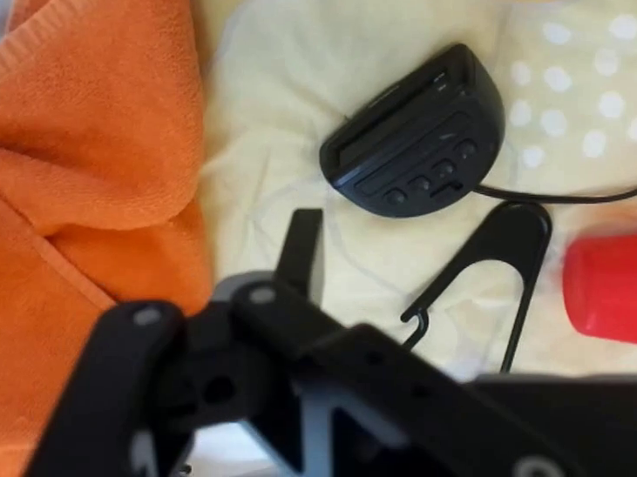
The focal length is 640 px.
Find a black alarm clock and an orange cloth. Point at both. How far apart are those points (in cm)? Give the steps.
Black alarm clock: at (409, 156), depth: about 32.4 cm
Orange cloth: at (6, 214), depth: about 32.4 cm
Gap across the image: about 20.6 cm
Depth gap = 32.4 - 32.4 = 0.0 cm
Total distance = sqrt(gap across the image^2 + depth gap^2) = sqrt(20.6^2 + 0.0^2) = 20.6 cm
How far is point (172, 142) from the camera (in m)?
0.32
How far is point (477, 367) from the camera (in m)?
0.45
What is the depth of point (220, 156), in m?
0.35
